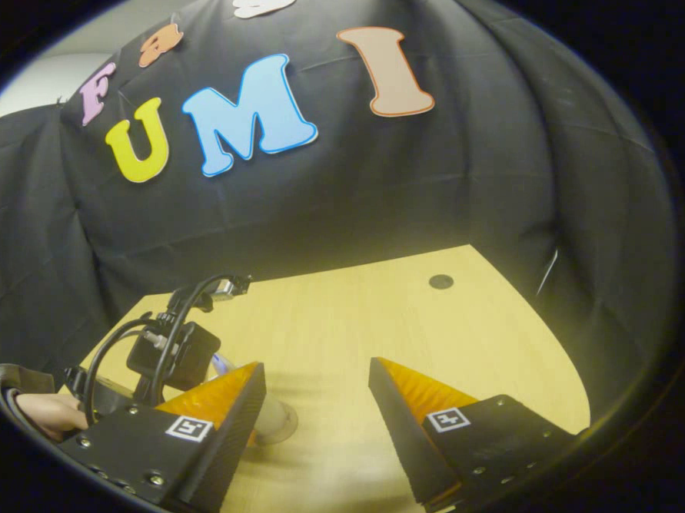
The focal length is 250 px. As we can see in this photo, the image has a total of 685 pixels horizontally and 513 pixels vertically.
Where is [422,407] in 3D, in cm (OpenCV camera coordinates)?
(3.9, 7.5, 8.7)

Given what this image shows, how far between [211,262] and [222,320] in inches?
11.02

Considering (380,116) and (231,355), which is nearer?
(231,355)

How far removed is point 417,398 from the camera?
9.5 centimetres

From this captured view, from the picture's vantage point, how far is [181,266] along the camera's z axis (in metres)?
0.736

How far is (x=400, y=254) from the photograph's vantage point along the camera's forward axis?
0.646 m

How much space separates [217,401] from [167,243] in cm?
82.5

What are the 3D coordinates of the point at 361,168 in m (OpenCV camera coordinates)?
(0.049, -0.227, 0.533)

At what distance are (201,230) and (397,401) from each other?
762 mm

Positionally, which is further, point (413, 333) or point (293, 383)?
point (413, 333)

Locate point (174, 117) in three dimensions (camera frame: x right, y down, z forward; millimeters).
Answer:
(-489, -492, 503)

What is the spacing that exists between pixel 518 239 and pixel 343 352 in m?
0.545

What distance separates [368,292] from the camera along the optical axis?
21.29 inches

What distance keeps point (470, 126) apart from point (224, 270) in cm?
84.5

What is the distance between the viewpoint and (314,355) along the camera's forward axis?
1.284 feet

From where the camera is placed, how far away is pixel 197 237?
68.7cm

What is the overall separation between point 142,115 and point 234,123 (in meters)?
0.410

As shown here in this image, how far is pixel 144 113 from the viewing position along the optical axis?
0.478 m

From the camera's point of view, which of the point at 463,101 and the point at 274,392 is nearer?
the point at 274,392

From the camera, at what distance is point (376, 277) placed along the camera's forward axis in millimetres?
592

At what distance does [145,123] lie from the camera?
50.0cm

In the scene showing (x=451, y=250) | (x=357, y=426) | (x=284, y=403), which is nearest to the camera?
(x=357, y=426)

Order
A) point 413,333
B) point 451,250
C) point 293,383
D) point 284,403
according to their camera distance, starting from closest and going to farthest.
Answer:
point 284,403, point 293,383, point 413,333, point 451,250
